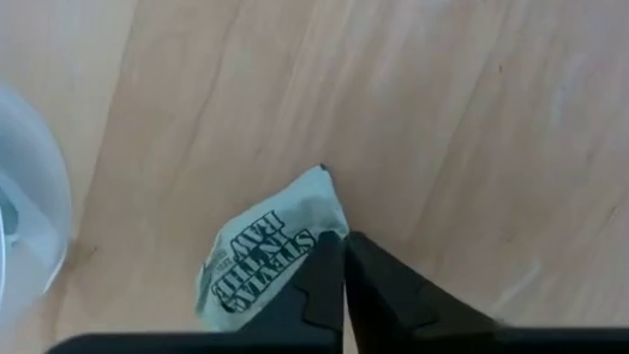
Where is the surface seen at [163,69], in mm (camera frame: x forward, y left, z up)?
(99, 39, 28)

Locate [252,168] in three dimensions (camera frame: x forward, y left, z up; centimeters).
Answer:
(10.2, 1.6, 0.2)

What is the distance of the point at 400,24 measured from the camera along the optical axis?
0.303ft

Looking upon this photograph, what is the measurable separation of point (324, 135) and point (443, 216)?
3.7cm

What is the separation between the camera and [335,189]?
101 mm

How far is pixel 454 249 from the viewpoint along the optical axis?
10.1 cm

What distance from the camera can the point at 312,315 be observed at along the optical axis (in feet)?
0.20

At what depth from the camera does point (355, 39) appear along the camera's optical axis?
0.09m

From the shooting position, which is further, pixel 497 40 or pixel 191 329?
pixel 191 329

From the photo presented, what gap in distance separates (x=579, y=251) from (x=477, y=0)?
6.7 centimetres

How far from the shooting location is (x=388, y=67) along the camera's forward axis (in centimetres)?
9.4

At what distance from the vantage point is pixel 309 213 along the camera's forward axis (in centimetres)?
10.2

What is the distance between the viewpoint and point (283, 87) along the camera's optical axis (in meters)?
0.10

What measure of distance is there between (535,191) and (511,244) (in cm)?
1.5

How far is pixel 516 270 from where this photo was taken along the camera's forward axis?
0.10 meters

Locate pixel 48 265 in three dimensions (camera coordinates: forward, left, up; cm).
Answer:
(11.2, 7.9, -2.6)

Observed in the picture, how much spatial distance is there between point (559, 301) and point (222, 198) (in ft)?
0.30

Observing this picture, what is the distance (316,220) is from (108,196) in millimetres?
58

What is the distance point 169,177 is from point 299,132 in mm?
37
